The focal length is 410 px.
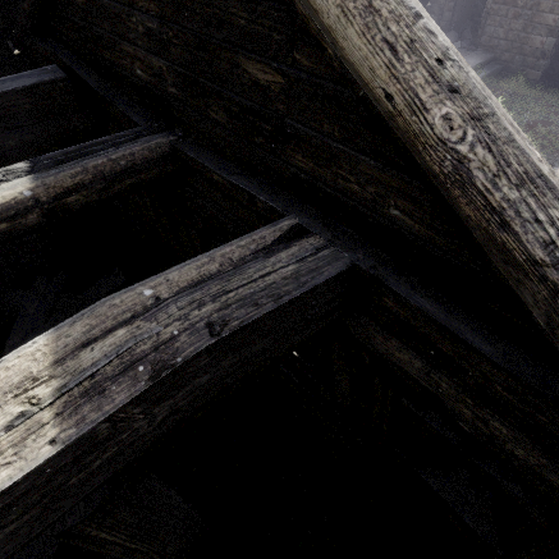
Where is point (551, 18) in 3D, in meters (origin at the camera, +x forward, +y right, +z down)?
(16.60, 11.03, -10.58)

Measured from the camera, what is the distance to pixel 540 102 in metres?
16.1

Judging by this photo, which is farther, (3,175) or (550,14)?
(550,14)

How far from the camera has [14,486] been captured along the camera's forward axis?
5.19ft

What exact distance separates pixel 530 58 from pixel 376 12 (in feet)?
69.0

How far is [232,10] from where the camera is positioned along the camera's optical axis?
2.51 meters

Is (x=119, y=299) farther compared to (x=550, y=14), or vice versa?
(x=550, y=14)

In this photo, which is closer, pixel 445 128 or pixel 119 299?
pixel 445 128

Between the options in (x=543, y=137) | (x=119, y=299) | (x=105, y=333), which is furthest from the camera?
(x=543, y=137)

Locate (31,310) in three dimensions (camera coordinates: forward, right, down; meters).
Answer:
(7.40, -4.51, 0.56)

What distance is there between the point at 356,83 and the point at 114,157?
7.60 feet

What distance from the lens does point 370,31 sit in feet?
5.67

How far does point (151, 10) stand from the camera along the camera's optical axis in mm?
3211

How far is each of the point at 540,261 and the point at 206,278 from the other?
1577mm

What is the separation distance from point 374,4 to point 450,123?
2.02 feet

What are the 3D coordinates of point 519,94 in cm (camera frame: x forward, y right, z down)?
(1678, 984, -760)

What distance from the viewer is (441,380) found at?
92.2 inches

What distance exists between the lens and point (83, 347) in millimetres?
1957

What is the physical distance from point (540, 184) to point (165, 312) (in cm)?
176

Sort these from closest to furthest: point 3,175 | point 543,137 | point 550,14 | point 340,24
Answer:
point 340,24
point 3,175
point 543,137
point 550,14

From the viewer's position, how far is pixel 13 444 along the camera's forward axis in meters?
1.67

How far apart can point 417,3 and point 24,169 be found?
125 inches

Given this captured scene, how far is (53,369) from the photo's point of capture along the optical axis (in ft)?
6.18
